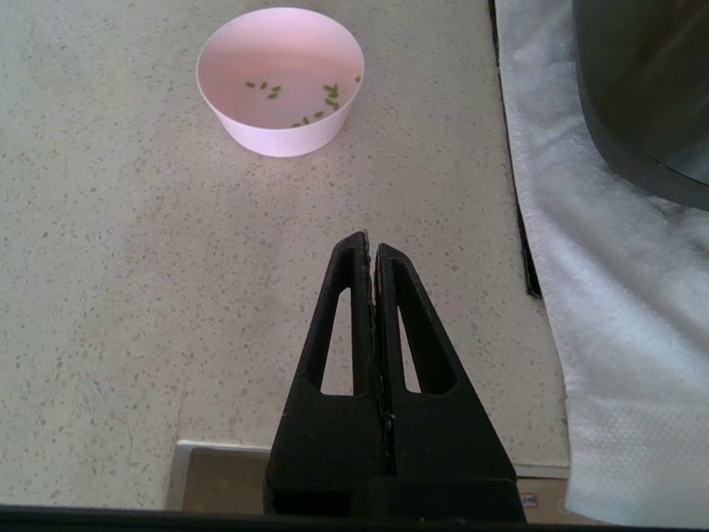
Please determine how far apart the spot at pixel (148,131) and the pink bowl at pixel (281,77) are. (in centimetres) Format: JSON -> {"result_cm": 11.6}
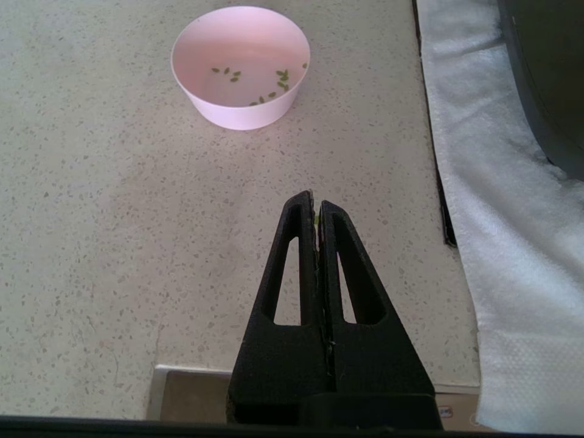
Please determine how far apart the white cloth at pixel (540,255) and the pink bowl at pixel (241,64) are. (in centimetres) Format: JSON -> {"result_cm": 31.1}
